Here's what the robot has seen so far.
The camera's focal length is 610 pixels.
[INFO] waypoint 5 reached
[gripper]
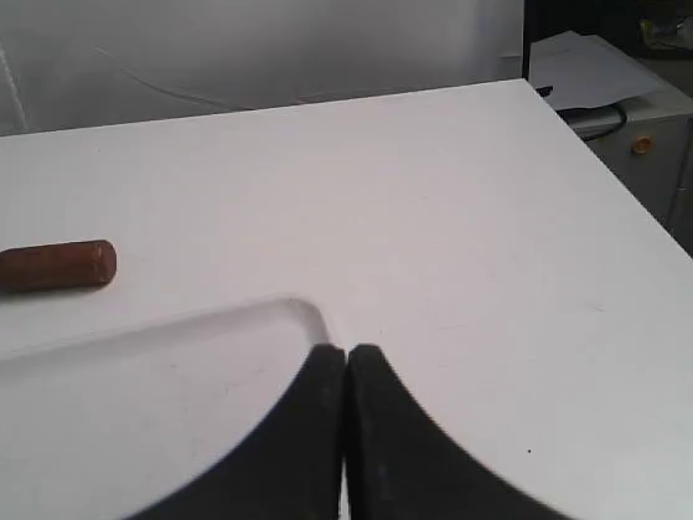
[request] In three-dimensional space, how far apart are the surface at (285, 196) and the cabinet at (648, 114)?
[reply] Roughly 79.1 cm.
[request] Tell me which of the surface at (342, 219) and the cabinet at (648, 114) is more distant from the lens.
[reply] It's the cabinet at (648, 114).
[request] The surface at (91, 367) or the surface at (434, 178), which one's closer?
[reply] The surface at (91, 367) is in front.
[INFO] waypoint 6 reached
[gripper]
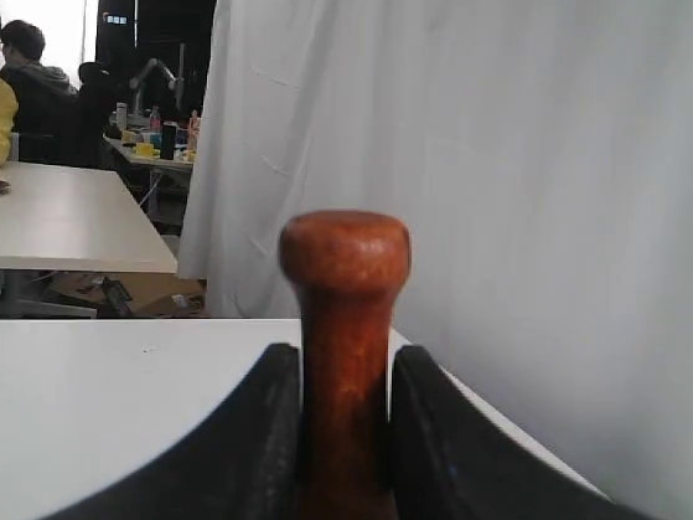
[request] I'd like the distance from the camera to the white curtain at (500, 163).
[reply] The depth is 84.5 cm.
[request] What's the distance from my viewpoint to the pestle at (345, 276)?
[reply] The depth is 10.4 cm.
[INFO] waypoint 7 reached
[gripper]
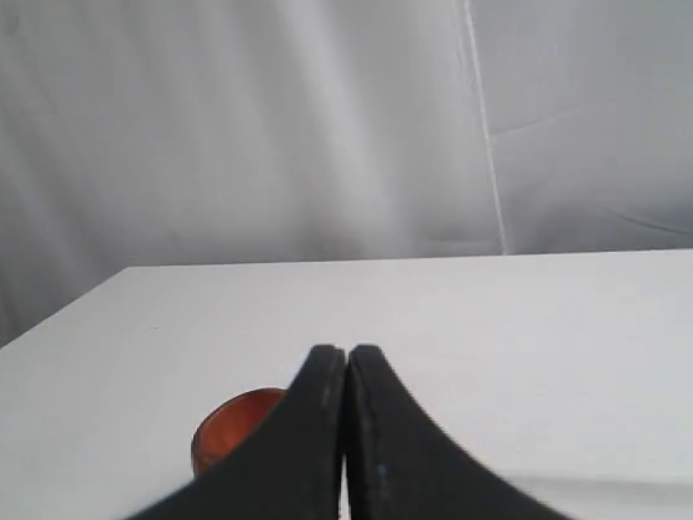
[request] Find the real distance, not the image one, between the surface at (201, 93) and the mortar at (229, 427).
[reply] Roughly 67.1 cm in a straight line.
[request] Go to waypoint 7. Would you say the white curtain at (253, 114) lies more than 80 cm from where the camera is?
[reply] yep
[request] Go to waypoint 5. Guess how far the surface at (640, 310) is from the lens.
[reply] That's 39.1 cm.
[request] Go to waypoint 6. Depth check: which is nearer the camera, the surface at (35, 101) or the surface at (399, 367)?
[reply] It looks like the surface at (399, 367) is nearer.
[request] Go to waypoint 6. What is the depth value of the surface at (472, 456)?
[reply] Its depth is about 7.6 cm.
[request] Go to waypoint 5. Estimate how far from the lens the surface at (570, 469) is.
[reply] Estimated at 30.3 cm.
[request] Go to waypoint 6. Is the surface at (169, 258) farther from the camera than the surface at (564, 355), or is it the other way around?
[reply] The surface at (169, 258) sits farther back.
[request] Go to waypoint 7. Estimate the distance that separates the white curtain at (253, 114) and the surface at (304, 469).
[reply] 96.0 cm
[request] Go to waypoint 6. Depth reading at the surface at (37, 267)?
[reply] The depth is 113.1 cm.
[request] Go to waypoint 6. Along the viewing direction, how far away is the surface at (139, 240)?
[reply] It's roughly 136.6 cm from the lens.
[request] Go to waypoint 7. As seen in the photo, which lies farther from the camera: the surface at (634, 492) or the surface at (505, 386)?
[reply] The more distant is the surface at (505, 386).
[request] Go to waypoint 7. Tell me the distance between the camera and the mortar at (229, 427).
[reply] The mortar at (229, 427) sits about 49.7 cm away.
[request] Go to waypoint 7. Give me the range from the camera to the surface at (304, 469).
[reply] Approximately 7.2 cm.
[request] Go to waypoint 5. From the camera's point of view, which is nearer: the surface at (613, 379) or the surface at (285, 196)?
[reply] The surface at (613, 379) is closer to the camera.
